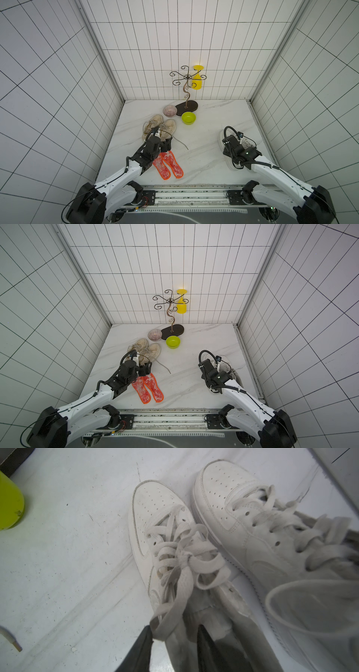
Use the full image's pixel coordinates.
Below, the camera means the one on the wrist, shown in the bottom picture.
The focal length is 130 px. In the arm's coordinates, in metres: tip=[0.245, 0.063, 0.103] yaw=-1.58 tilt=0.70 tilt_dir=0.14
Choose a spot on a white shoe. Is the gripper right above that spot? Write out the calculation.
White shoe: pixel (151, 512)
Going straight down, the gripper lands at: (175, 631)
Error right in the image ≈ -0.032 m
Error up in the image ≈ 0.115 m
Image right, in the arm's axes = (cos(yaw), sin(yaw)) = (cos(-1.58), sin(-1.58)) = (-0.009, -1.000)
Image up, in the arm's axes = (-sin(yaw), cos(yaw)) = (1.000, -0.009)
Move = error right × image right + error up × image up = -0.032 × (-0.009, -1.000) + 0.115 × (1.000, -0.009) = (0.115, 0.031) m
New position = tip + move = (0.245, 0.063) + (0.115, 0.031) = (0.360, 0.094) m
Distance to move = √(0.115² + 0.031²) = 0.119 m
Lined up (within 0.02 m)? 0.119 ≥ 0.02, so no
